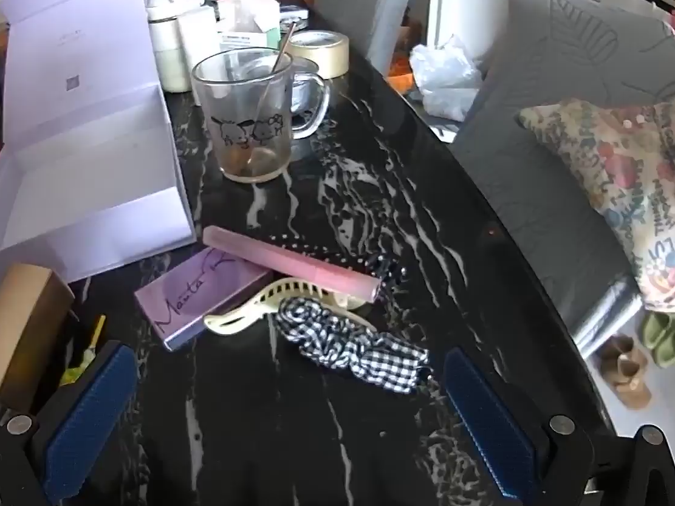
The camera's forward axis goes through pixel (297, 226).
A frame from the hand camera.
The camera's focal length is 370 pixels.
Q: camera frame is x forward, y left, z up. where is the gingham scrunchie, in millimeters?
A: (209, -25, -62)
